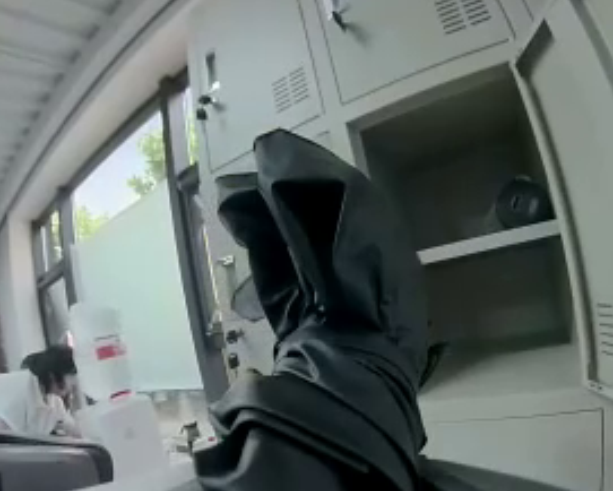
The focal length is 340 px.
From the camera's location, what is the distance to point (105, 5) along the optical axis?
62.75 inches

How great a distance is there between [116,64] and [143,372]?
6.092ft

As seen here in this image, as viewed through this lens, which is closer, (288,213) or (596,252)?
(288,213)

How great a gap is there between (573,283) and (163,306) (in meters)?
1.95

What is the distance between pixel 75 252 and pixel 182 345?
1.54 m

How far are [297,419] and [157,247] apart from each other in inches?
80.35

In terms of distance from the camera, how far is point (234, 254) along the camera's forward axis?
1.855 feet

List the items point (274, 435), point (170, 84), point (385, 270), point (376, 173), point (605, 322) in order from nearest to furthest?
point (274, 435), point (385, 270), point (605, 322), point (376, 173), point (170, 84)

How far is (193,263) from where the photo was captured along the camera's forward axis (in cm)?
171.0

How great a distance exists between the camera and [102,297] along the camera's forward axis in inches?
91.09

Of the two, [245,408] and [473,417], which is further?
[473,417]

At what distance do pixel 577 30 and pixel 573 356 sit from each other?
445 mm

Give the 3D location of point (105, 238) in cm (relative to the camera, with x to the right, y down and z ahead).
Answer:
(-143.8, -7.1, 228.9)

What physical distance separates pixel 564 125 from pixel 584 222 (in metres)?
0.11

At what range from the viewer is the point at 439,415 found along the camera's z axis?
0.40 meters

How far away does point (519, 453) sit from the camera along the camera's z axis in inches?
13.21

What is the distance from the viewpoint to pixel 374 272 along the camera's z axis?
0.351 feet

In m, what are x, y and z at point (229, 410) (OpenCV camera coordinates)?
(-0.021, 0.042, 0.082)

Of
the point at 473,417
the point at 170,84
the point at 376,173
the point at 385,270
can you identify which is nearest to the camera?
the point at 385,270

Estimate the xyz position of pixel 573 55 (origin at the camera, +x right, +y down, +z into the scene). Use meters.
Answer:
(0.248, -0.190, 0.254)

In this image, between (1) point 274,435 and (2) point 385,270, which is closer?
(1) point 274,435

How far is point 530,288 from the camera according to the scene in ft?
2.17

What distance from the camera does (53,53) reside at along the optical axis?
1.77 meters
